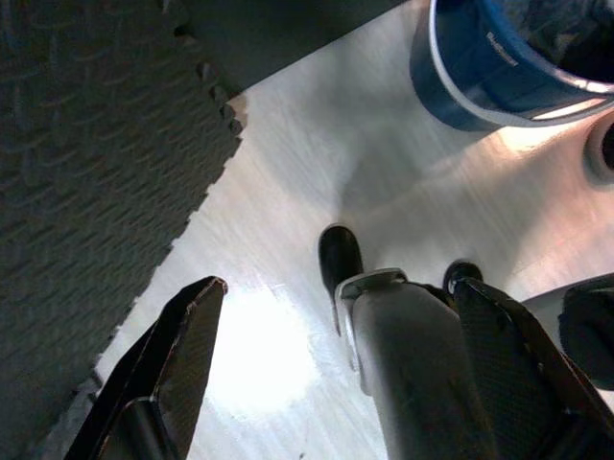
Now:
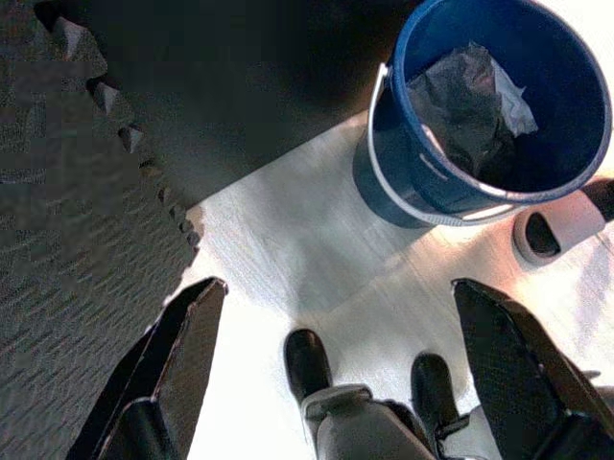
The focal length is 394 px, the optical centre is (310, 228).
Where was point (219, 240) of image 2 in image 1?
[262, 131]
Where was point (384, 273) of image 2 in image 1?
[430, 177]
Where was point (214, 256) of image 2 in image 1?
[257, 147]
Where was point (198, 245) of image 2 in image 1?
[240, 135]
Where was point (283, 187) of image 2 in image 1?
[331, 77]
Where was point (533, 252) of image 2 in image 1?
[606, 166]
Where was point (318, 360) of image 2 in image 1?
[353, 257]
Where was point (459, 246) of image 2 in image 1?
[519, 154]
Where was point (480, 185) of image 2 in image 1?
[559, 73]
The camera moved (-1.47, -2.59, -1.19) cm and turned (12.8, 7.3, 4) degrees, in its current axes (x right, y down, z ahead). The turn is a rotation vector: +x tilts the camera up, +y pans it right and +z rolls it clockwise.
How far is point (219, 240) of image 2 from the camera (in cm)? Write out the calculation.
Same point in image 1: (262, 131)
Lens distortion: small
Corrected for the turn = (262, 131) rotated by (-12.8, -7.3, -4) degrees = (208, 225)
Disparity in y = 225 − 240 = -15 px
Pixels from centre = 225 − 228 = -3 px
Depth = (focal length × move down − pixels from centre × move ahead) / disparity = (394 × (-2.59) − (-3) × (-1.19)) / (-15) = (-1020.46 − 3.57) / (-15) = -1024.03 / (-15) = 68.3 cm
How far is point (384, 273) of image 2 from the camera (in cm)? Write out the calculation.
Same point in image 1: (430, 177)
Lens distortion: small
Corrected for the turn = (430, 177) rotated by (-12.8, -7.3, -4) degrees = (376, 259)
Disparity in y = 259 − 273 = -14 px
Pixels from centre = 259 − 228 = 31 px
Depth = (focal length × move down − pixels from centre × move ahead) / disparity = (394 × (-2.59) − 31 × (-1.19)) / (-14) = (-1020.46 − (-36.89)) / (-14) = -983.57 / (-14) = 70.3 cm
